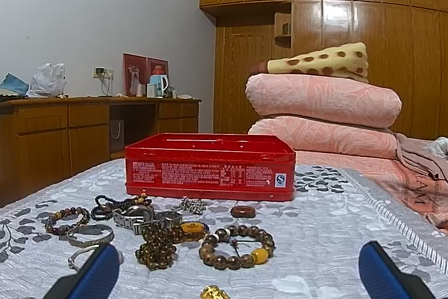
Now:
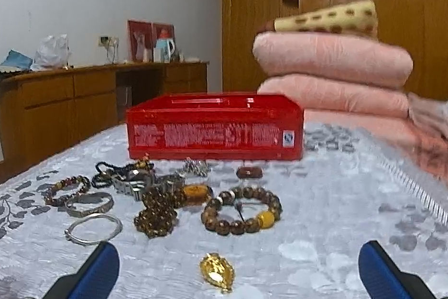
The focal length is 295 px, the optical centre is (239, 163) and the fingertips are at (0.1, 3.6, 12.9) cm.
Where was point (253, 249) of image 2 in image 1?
[249, 283]
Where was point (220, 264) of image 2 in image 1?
[219, 295]
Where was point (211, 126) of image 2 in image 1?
[206, 166]
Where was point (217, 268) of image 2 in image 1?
[216, 298]
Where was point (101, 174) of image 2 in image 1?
[100, 207]
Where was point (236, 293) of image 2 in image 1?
out of view
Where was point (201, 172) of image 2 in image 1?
[196, 210]
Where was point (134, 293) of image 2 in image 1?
out of view
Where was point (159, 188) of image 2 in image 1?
[158, 224]
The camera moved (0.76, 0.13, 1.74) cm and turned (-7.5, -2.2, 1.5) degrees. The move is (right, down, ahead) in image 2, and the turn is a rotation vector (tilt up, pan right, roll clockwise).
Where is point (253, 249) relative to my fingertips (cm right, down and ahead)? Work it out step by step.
Same point in image 1: (249, 283)
Lens distortion: small
With the camera's turn undone = (249, 283) rotated by (7.5, 2.2, -1.5) degrees = (262, 240)
Disparity in x = 262 − 253 = 9 px, too small to triangulate
Depth by eye ≈ 20.1 cm
Right of the camera ≈ 1.0 cm
Down from the camera ≈ 6.1 cm
From the fingertips = (right, down, depth) − fingertips = (1.0, 6.1, 20.1) − (0.1, 3.6, 12.9) = (0.9, 2.5, 7.2) cm
Would the fingertips close on that exact spot? no
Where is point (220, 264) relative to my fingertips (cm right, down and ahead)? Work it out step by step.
Same point in image 1: (219, 295)
Lens distortion: noticeable, but triangulation still works here
With the camera's turn undone = (219, 295) rotated by (7.5, 2.2, -1.5) degrees = (234, 251)
Disparity in x = 234 − 220 = 14 px
Pixels from centre = 234 − 239 = -5 px
Depth = (focal length × move right − pixels from centre × move ahead) / disparity = (295 × 0.76 − (-5) × 1.74) / 14 = (224.2 − (-8.7)) / 14 = 232.9 / 14 = 16.6 cm
Right of the camera ≈ -1.1 cm
Down from the camera ≈ 6.0 cm
From the fingertips = (right, down, depth) − fingertips = (-1.1, 6.0, 16.6) − (0.1, 3.6, 12.9) = (-1.2, 2.4, 3.7) cm
Would the fingertips close on that exact spot? no
